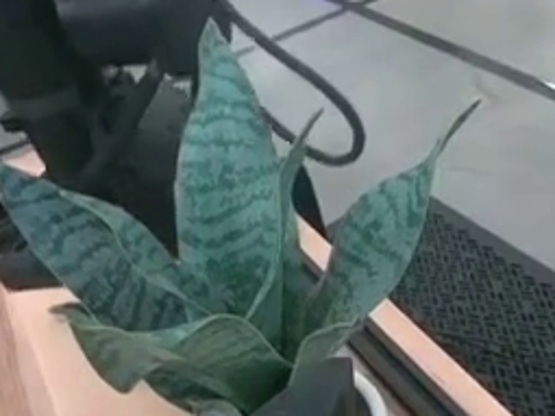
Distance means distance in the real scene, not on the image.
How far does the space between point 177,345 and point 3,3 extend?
0.24 m

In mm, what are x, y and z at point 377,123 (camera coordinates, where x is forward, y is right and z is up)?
(2497, 360, 297)

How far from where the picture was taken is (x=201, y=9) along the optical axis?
1.248ft

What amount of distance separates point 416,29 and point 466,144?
99.1cm

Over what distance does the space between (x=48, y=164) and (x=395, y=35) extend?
2772mm

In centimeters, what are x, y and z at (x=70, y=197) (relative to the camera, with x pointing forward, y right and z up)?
(28.5, -7.6, 0.3)

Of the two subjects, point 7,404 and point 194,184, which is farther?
point 7,404

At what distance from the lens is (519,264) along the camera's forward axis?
795 mm

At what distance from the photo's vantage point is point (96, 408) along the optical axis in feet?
1.60

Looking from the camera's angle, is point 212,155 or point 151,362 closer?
point 151,362

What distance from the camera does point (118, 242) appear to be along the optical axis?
0.30 m

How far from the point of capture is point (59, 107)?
0.41 m

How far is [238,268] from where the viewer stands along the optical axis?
0.31 meters

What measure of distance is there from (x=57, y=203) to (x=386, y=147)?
6.907 feet

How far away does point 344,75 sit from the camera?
112.85 inches

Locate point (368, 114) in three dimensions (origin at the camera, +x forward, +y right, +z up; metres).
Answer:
(2.554, 0.336, 0.334)

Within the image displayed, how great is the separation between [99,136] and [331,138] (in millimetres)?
2060

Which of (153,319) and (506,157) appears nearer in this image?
(153,319)

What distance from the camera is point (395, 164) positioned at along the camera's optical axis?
2.25 m

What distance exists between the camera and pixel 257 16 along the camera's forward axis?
3612 millimetres

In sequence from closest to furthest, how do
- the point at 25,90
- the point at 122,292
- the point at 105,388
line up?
the point at 122,292 < the point at 25,90 < the point at 105,388

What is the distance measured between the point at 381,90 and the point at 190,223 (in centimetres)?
245.0

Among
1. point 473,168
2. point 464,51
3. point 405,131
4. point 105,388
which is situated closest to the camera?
point 105,388
